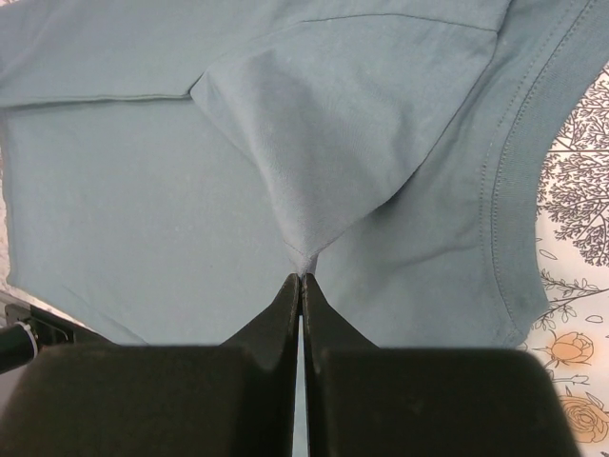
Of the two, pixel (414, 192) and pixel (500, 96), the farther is pixel (414, 192).
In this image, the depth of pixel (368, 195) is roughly 21.8 cm.
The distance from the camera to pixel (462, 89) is 20.8 cm.
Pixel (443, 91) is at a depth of 21.3 cm.
